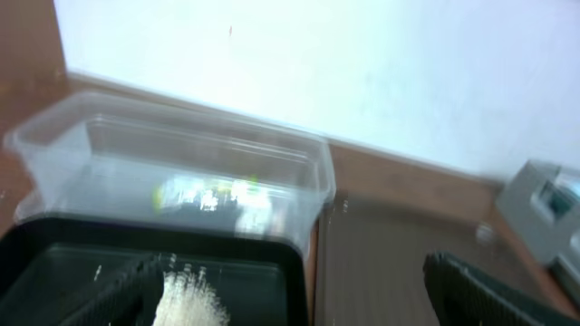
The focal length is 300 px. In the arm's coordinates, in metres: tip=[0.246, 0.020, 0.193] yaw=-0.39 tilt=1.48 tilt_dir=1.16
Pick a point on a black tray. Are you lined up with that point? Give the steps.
Black tray: at (263, 271)
Where the gripper would land, going straight down: below the picture
Gap right in the picture ≈ 0.016 m
Gap up in the picture ≈ 0.150 m
Picture right, in the arm's axes = (cos(yaw), sin(yaw)) = (cos(-0.39), sin(-0.39)) = (0.925, -0.380)
Picture up, in the arm's axes = (-sin(yaw), cos(yaw)) = (0.380, 0.925)
Move = gap right × picture right + gap up × picture up = 0.016 × (0.925, -0.380) + 0.150 × (0.380, 0.925) = (0.072, 0.133) m
Target = tip + move = (0.246, 0.020) + (0.072, 0.133) = (0.318, 0.153) m
Distance to move = √(0.072² + 0.133²) = 0.151 m
Lined up (within 0.02 m)? 0.151 ≥ 0.02, so no
